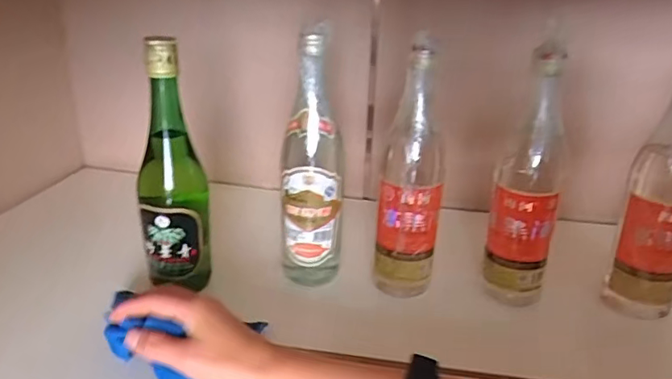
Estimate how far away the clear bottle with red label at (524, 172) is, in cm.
53.4
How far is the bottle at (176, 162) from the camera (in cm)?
53.5
